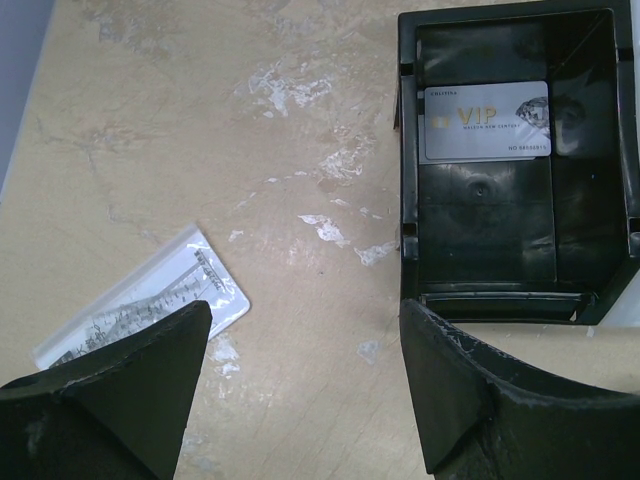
- Would a person facing the camera need to reach to their left to get the silver VIP card at (486,120)?
= yes
- Which of the white label at (151,300) or the silver VIP card at (486,120) could be slid right, as the camera sees it, without getting any closer to the other?
= the silver VIP card
- If this image were a map with north pointing up, which of the silver VIP card at (486,120) or the white label at (151,300) would lie further north?
= the silver VIP card
- With the camera turning leftward, would whatever is at the centre of the current view leave the shot earlier or later than the white label at (151,300)?
= earlier
